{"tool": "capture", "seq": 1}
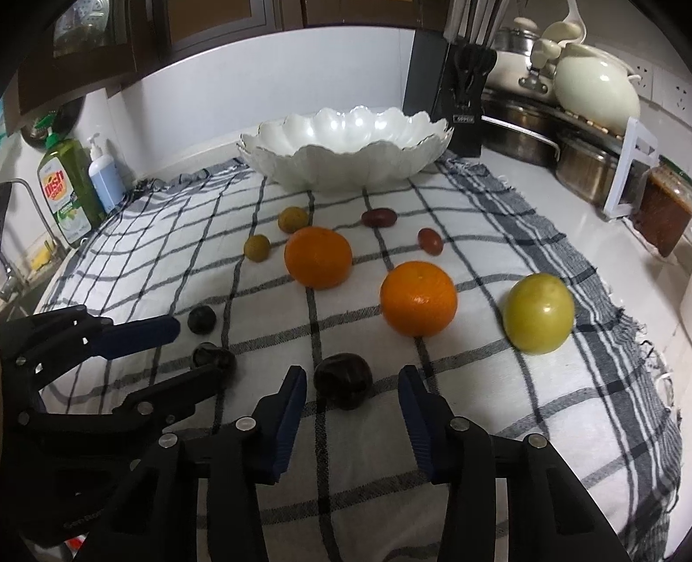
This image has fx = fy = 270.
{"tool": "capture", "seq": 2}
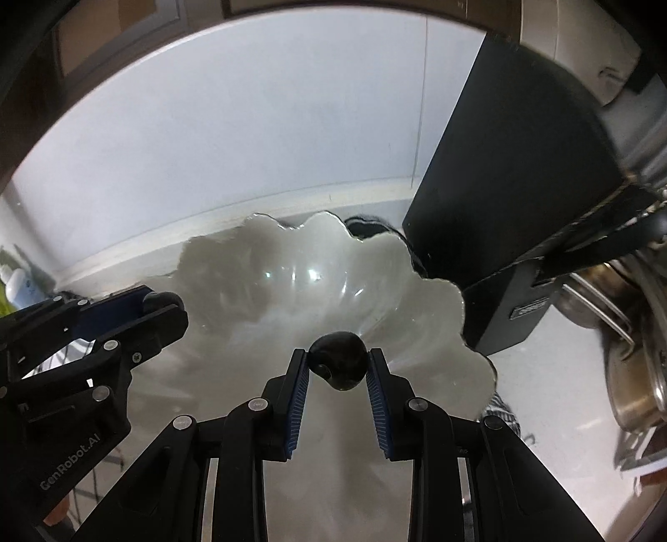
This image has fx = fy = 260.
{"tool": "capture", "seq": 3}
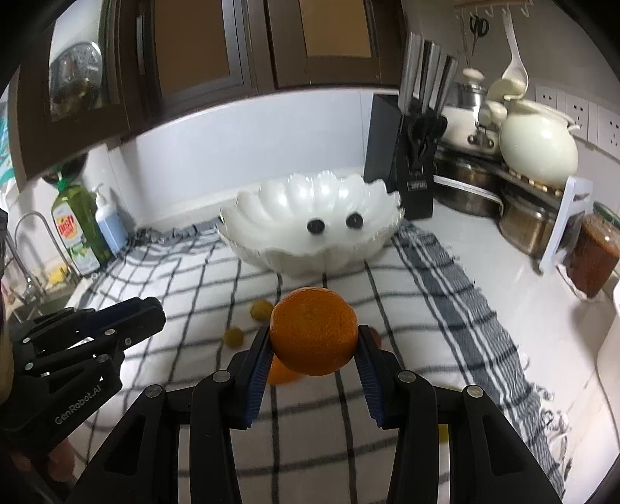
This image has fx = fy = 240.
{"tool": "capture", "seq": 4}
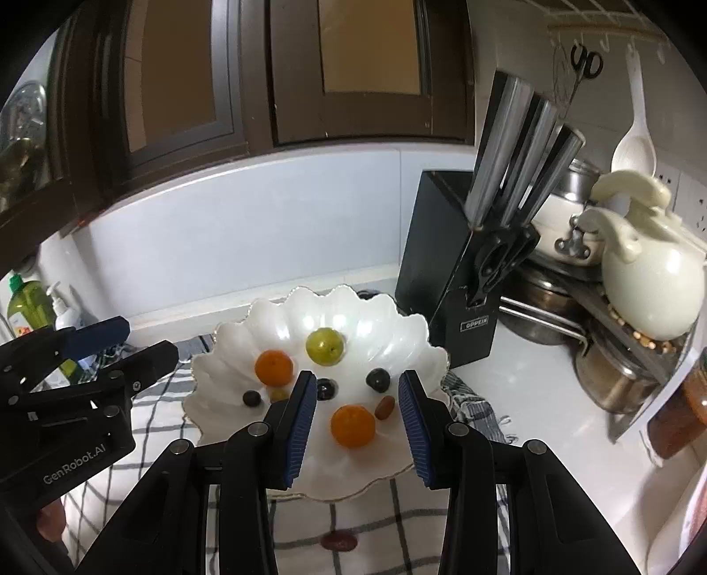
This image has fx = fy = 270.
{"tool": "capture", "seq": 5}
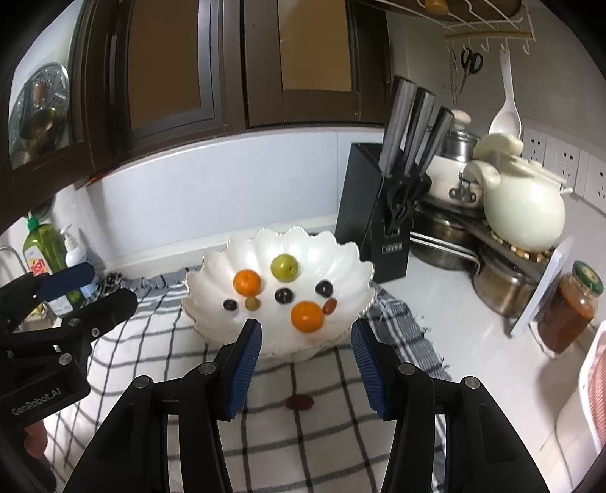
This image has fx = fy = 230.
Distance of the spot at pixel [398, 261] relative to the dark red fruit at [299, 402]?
About 28.7 cm
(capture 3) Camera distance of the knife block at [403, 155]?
About 34.8 cm
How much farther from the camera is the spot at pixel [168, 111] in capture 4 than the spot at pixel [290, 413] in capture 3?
13.7 cm
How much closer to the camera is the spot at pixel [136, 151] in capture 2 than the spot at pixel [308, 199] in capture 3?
29.6 cm
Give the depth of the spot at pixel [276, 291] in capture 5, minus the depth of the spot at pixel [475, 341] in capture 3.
15.6 cm
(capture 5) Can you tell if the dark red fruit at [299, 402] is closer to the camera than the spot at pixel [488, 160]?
Yes
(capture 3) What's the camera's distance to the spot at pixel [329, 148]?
About 49.1 cm
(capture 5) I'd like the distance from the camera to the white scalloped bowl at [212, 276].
About 38.1 cm
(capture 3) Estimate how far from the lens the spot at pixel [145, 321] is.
About 12.8 cm
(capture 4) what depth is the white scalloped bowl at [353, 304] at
About 37.5 cm
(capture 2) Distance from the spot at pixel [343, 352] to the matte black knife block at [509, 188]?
About 11.8 cm
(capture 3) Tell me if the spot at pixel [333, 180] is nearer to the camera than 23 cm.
No
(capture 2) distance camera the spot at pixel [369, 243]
About 20.5 cm
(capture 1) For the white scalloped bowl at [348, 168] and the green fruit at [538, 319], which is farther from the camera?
The white scalloped bowl
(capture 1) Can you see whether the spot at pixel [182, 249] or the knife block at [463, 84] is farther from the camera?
The knife block at [463, 84]
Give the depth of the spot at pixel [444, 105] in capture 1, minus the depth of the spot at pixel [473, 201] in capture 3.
-6.1 cm
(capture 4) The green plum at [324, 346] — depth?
About 32.7 cm
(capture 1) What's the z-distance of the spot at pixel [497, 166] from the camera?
About 37.2 cm
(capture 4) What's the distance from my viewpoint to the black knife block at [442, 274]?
About 27.7 cm
